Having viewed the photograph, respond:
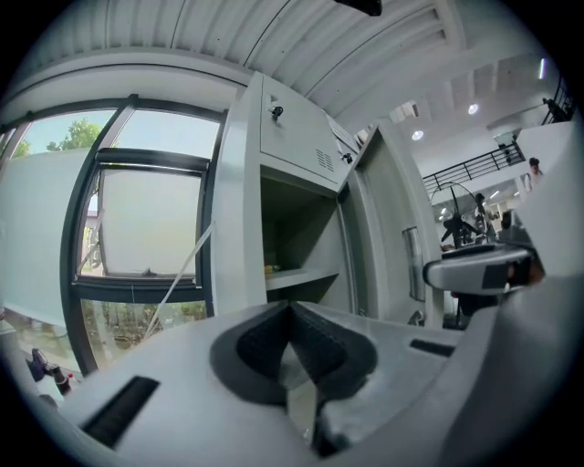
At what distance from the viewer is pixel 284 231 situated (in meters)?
0.622

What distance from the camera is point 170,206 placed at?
708 millimetres

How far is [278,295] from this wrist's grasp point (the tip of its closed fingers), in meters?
0.574

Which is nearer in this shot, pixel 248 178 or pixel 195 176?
pixel 248 178

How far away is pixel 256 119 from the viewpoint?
0.251 metres

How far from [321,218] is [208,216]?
2.237 feet

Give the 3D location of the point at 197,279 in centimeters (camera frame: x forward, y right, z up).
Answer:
(67.1, -53.1, -26.3)

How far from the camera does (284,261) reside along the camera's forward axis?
611 mm

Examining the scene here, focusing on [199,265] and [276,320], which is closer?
[276,320]

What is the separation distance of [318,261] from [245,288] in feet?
1.030

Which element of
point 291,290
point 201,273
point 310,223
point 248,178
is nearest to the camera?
point 248,178

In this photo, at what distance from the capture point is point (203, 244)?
71.3 centimetres

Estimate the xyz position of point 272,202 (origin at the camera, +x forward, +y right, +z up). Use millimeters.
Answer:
(412, -57, 97)

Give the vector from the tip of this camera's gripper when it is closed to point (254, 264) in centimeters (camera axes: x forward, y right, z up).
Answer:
(7.9, -6.0, 1.0)

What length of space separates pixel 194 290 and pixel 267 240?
0.508 metres

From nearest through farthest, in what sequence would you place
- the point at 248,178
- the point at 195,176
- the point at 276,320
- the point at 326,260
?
the point at 276,320
the point at 248,178
the point at 326,260
the point at 195,176

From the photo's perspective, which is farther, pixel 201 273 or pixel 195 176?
pixel 195 176

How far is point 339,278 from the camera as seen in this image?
1.218 ft

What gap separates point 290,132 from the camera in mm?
308

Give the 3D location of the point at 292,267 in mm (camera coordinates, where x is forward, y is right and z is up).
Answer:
(560, 7, -143)

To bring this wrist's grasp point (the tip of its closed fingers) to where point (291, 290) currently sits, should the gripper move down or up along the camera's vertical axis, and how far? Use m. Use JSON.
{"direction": "down", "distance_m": 0.190}

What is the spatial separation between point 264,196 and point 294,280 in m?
0.235

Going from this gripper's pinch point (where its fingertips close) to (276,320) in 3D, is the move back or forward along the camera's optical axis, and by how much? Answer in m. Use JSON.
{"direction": "back", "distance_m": 0.023}

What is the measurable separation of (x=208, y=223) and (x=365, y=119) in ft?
6.012

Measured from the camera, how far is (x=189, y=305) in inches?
24.81

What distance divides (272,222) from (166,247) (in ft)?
2.268

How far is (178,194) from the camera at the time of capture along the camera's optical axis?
0.741 m
